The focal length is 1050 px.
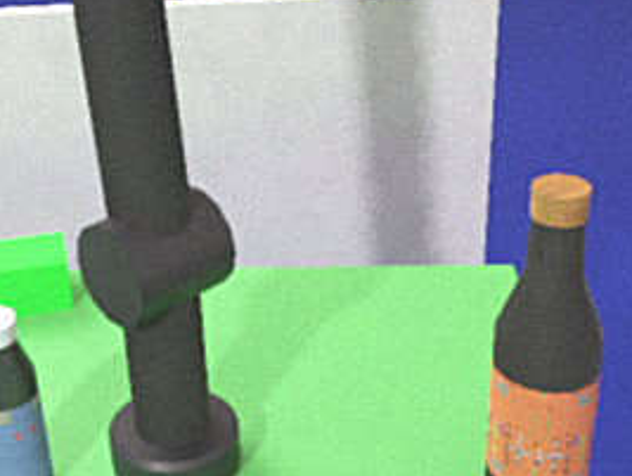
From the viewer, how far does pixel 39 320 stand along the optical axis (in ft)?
2.954

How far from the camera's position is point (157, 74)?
0.590m

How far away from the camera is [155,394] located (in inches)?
26.84

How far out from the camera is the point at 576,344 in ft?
2.015

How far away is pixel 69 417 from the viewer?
2.572 ft

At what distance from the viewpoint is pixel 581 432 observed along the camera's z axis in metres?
0.646

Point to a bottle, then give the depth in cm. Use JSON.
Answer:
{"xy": [8, 413], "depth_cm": 66.0}

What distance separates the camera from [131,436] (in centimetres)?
71.2

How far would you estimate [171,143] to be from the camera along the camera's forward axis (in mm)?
612
